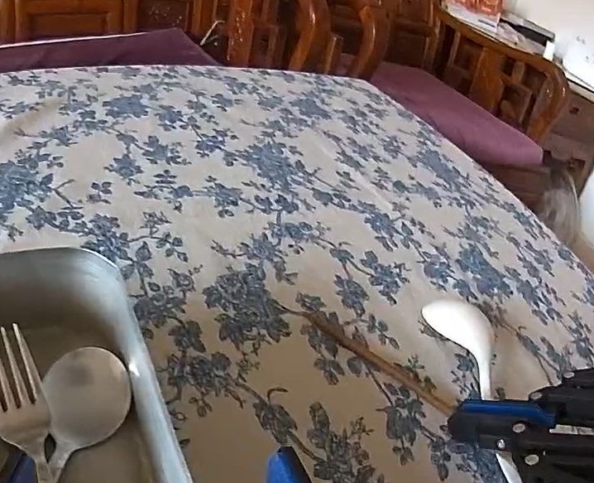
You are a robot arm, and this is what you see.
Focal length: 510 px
Operator: From pixel x=306, y=242, how far is the tablecloth at x=72, y=165? Answer in metres. Not visible? Then just say "null".
Robot: 0.201 m
Operator: Where in the image can you see the metal tray? Not visible? Then just say "null".
Robot: x=161, y=422
Operator: Does this frame include the metal spoon?
Robot: yes
Operator: Find the metal fork and give the pixel. Not visible? Then just say "null".
Robot: x=14, y=398
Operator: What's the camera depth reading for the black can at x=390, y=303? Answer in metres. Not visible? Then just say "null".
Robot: null
Operator: Depth reading at pixel x=60, y=220? Answer in metres.
Robot: 0.324 m
Operator: closest to cam between pixel x=398, y=400 and pixel x=203, y=463?
Robot: pixel x=203, y=463
